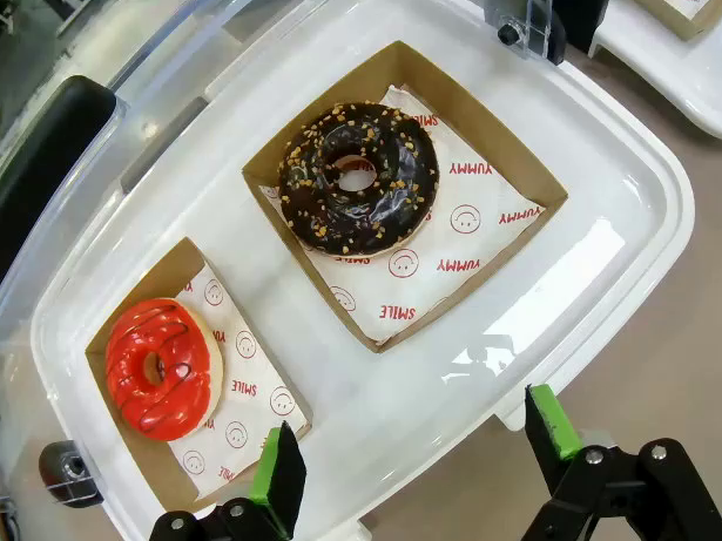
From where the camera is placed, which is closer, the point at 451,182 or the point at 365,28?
the point at 451,182

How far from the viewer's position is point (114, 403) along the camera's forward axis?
0.833 feet

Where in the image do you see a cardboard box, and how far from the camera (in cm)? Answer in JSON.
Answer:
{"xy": [491, 127], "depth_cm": 22.4}

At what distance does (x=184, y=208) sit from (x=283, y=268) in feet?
0.306

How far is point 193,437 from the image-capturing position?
260mm

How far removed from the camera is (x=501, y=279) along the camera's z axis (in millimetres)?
229

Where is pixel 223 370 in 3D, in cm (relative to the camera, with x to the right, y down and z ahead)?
(-8.8, 6.4, 25.9)

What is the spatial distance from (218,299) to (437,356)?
13.9 cm

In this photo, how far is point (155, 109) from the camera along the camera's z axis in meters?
0.293

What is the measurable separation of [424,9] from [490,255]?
0.184 m

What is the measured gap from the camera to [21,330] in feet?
1.085

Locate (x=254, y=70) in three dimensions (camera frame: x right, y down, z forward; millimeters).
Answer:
(-80, -149, 288)

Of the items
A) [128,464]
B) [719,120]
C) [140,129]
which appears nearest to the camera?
[719,120]

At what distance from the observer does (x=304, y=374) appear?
0.813 feet

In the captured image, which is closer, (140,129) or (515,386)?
(515,386)

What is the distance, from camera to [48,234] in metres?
0.312

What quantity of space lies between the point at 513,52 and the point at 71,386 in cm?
41.1

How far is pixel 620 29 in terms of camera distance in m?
0.219
